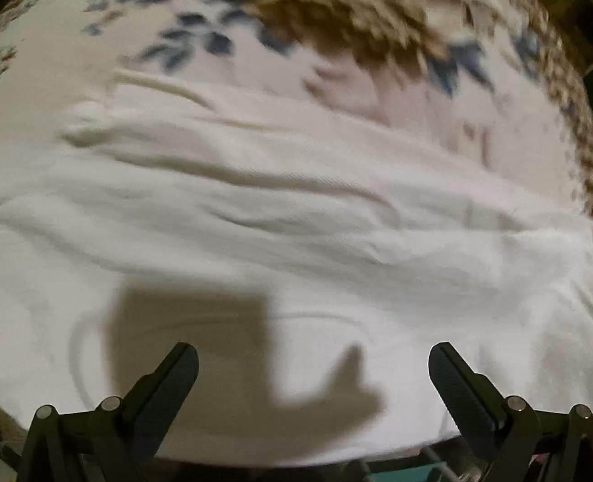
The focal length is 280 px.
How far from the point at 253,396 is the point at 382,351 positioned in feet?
0.282

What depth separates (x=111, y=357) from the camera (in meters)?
0.142

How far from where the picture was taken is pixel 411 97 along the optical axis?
6.90 inches

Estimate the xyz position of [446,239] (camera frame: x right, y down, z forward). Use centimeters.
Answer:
(10.0, -0.3, 16.8)

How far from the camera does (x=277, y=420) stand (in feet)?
0.485

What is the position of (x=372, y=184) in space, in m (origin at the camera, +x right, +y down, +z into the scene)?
(0.047, -0.036, 0.166)

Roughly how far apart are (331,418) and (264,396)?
4.6 cm

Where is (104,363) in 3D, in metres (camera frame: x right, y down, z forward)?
(-0.130, 0.076, 0.140)

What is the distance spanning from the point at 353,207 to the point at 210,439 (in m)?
0.176

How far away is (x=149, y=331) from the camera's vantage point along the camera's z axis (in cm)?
14.8

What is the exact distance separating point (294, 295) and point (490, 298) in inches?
5.74

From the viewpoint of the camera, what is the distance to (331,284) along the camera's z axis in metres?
0.159

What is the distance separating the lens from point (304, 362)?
153 millimetres

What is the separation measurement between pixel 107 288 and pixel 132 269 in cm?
2.2

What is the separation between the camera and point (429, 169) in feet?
0.559

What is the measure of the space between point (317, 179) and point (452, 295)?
0.388 ft

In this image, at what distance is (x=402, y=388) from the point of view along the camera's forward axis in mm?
157

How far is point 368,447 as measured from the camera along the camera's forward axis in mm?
149
